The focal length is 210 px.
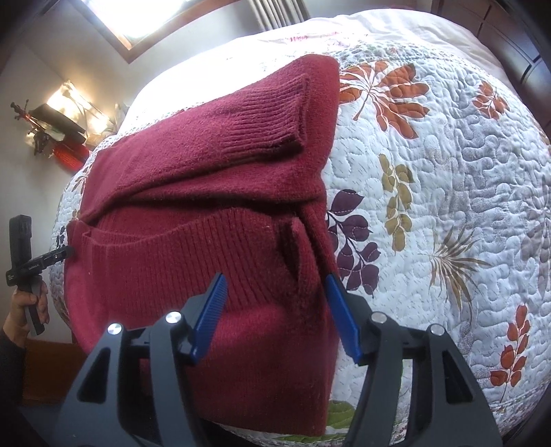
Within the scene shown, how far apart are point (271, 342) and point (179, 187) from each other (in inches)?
5.61

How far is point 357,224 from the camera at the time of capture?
170 millimetres

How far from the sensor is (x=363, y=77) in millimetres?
199

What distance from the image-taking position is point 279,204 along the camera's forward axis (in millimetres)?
149

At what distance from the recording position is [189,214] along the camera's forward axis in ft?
0.553

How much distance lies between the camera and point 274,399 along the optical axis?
0.112m

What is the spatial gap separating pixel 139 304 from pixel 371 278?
21.0 centimetres

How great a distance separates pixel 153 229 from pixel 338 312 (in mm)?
172

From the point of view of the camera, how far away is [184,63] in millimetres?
914

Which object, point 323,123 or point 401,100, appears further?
point 401,100

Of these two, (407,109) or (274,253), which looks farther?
(407,109)

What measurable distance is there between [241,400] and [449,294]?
23.0cm

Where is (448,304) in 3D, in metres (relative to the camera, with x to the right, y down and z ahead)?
(0.191, 0.088, 0.164)

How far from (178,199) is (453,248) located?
29.5 cm

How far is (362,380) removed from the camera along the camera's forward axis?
13.3 cm

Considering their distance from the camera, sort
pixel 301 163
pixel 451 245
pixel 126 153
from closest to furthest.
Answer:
pixel 301 163, pixel 451 245, pixel 126 153

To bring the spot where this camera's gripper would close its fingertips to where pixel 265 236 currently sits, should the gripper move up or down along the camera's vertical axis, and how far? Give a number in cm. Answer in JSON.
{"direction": "up", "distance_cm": 2.9}

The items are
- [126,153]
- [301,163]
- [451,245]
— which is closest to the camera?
[301,163]

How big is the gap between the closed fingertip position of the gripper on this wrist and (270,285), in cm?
1.5

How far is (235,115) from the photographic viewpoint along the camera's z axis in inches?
6.97

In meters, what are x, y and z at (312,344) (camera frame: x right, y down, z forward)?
(0.024, 0.079, 0.124)

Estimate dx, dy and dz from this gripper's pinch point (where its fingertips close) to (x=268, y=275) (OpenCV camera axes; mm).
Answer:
(-6, -2, 15)

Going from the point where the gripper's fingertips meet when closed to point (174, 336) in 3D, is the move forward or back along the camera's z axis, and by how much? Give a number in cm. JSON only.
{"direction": "back", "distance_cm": 6.2}

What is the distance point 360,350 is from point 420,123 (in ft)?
0.842

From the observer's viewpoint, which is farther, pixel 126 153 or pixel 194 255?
pixel 126 153

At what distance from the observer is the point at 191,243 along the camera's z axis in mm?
158

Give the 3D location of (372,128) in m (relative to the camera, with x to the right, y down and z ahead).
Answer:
(0.098, -0.100, 0.186)
